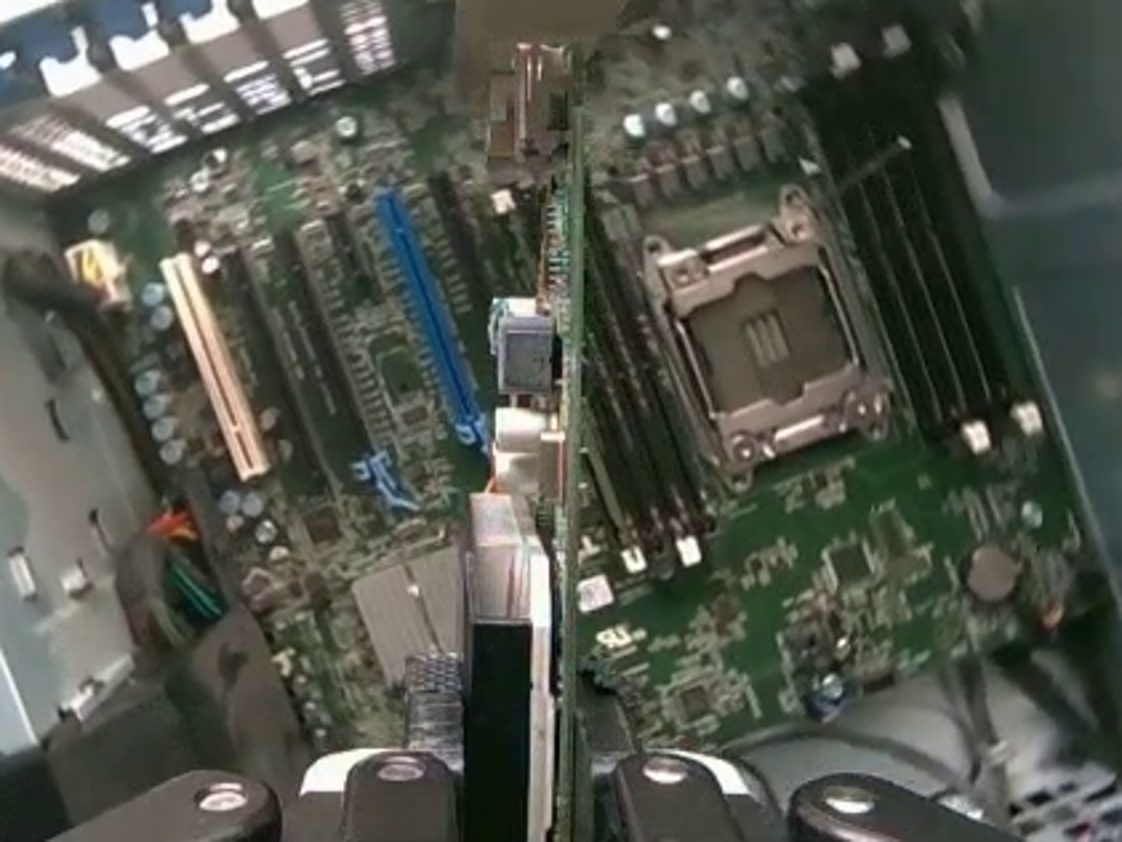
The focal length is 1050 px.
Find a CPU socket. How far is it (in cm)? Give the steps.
Position in the image: (766, 334)
Edge pixels: (731, 236), (808, 443)
Span in pixels = sqrt((808 - 731)^2 + (443 - 236)^2) = 221 px
Physical span: about 8.3 cm
Distance = focal length * physical span / span in pixels = 1050 * 8.3 / 221 = 39.4 cm
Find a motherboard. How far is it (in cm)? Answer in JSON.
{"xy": [824, 494], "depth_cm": 40.0}
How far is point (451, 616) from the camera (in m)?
0.39
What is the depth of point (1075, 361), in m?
0.37
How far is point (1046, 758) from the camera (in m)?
0.42
